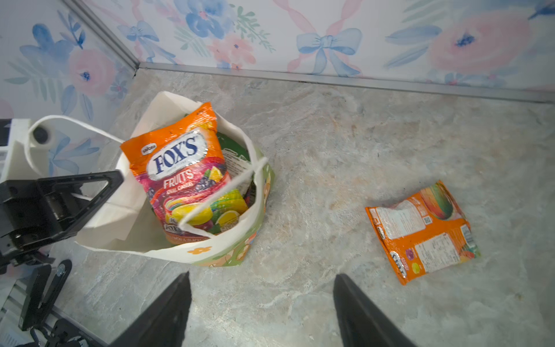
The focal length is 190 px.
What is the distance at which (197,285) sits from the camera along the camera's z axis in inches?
17.20

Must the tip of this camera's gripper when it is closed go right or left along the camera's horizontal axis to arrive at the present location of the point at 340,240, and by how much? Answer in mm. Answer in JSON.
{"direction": "right", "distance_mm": 161}

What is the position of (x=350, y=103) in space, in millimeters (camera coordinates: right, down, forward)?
(214, -161, 473)

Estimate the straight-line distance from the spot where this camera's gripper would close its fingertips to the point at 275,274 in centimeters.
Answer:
34.6

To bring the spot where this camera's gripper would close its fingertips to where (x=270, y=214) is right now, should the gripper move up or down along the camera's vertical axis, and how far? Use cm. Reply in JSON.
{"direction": "down", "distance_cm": 3.7}

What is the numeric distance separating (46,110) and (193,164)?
2.096 feet

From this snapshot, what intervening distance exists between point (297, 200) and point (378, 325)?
37.9 centimetres

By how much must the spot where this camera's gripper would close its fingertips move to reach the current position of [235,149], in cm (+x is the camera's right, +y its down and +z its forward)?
(-3.5, -7.9, 16.0)

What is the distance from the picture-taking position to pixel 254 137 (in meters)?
0.509

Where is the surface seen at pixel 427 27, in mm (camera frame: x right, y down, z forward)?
(310, -257, 366)

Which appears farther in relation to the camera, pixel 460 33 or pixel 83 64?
pixel 83 64

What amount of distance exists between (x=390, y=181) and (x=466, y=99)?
23.6cm

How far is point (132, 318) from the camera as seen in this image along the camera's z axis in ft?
1.477

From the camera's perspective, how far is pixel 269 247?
16.69 inches

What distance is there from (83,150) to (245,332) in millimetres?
723

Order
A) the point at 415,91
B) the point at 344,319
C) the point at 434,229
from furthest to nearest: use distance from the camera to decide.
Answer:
the point at 415,91 → the point at 434,229 → the point at 344,319

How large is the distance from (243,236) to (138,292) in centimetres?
39.7

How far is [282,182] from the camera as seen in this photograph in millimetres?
458

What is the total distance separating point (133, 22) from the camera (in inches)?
22.45

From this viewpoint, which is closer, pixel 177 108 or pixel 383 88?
pixel 177 108

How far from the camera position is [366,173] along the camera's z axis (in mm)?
420

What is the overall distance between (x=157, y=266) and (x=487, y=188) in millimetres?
709

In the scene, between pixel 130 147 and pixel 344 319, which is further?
pixel 130 147

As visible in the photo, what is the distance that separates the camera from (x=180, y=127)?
9.39 inches

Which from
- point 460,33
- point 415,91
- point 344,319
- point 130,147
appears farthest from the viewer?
point 415,91

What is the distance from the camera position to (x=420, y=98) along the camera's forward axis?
0.439 metres

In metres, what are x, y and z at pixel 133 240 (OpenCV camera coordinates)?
(-0.179, 0.088, 0.271)
